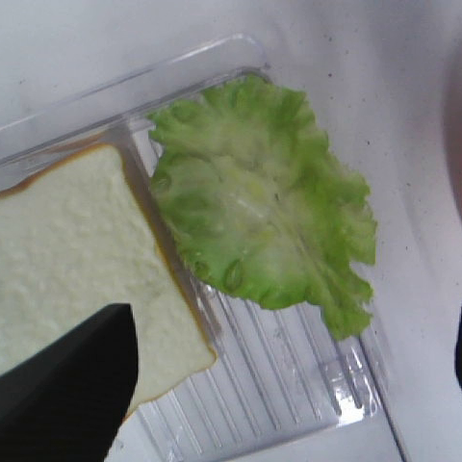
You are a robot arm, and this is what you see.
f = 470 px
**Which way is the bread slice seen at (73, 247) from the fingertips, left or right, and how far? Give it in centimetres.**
8.1 cm to the left.

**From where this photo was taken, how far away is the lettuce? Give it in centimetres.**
19.8 cm.

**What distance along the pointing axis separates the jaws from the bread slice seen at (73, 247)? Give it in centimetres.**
6.0 cm.

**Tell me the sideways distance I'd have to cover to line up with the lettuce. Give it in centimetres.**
1.0 cm to the left.

